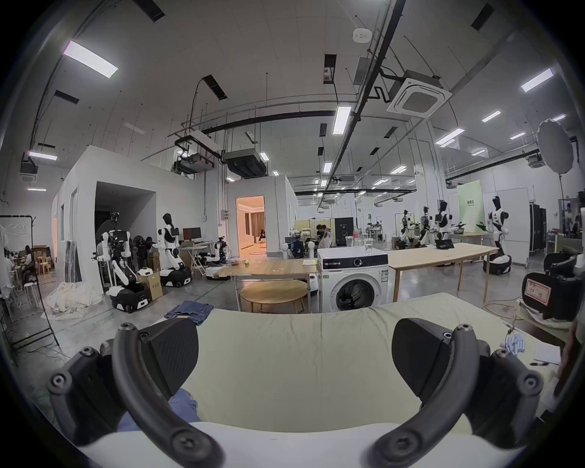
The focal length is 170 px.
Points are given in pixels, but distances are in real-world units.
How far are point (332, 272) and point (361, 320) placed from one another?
554 mm

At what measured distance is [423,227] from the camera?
14.633ft

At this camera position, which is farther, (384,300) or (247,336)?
(384,300)

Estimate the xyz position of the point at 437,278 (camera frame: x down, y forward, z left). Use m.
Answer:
(0.885, 2.630, -2.925)

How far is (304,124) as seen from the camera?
6.004m

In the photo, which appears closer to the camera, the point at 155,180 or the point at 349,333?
the point at 349,333

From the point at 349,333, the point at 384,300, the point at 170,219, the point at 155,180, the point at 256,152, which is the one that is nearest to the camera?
the point at 349,333

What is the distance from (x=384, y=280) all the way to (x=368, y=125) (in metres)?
7.104

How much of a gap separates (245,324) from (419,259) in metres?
1.611

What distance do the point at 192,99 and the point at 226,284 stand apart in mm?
5479

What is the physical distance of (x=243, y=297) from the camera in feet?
5.456

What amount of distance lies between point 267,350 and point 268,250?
5908 mm

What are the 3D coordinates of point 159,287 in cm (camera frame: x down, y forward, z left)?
(95.9, 244.7, 240.4)

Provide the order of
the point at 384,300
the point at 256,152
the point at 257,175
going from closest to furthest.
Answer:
the point at 384,300
the point at 256,152
the point at 257,175

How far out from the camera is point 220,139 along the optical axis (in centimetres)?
528.5

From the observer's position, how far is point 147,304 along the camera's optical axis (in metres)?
2.004

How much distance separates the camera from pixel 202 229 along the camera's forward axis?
19.040 feet

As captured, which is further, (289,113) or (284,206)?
(284,206)

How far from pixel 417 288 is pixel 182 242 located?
6.013 m

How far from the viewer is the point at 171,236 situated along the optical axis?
10.185 feet

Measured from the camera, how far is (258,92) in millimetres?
4038

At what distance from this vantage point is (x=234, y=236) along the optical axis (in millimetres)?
6580

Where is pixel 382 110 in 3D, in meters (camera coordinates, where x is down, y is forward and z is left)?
(-4.509, 4.704, -3.256)
